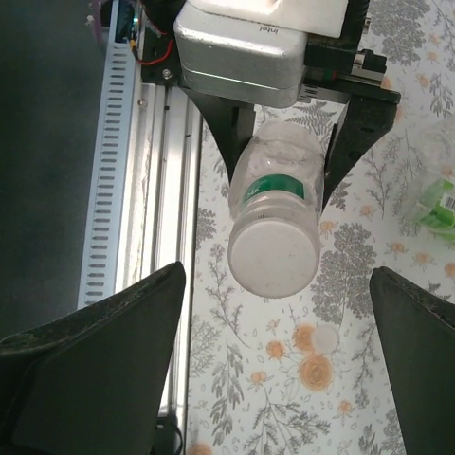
<question>Would the robot find the small loose white cap at x=328, y=337 narrow enough for its fingers, which open to 50 mm?
A) No
B) Yes</question>
<answer>B</answer>
<question>in the photo, does the wide white cap at x=272, y=253 have to go down or up to get to the small loose white cap at x=328, y=337?
A) down
B) up</question>
<answer>A</answer>
<question>Would carrying the small loose white cap at x=328, y=337 to the wide white cap at x=272, y=253 move it farther from the camera or closer to the camera?
A) closer
B) farther</question>
<answer>A</answer>
